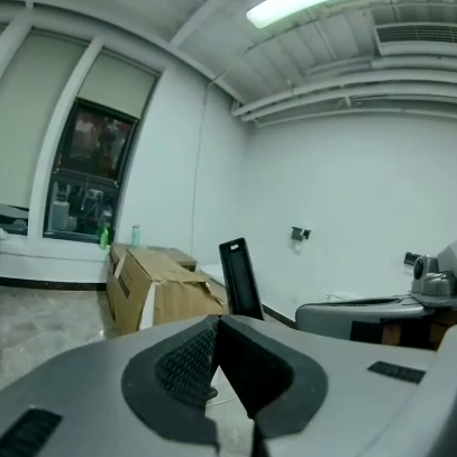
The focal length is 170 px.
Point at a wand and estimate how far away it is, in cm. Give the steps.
Location: (241, 279)
Opposite edges: (224, 284), (254, 277)
Apparent size = √((254 − 224)² + (284 − 277)²) = 31 px
Real size ≈ 4.2 cm
Depth = focal length × real size ÷ apparent size = 170 × 4.2 ÷ 31 = 23.0 cm
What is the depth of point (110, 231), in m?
1.672
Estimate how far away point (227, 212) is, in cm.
232.4
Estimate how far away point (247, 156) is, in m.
2.349
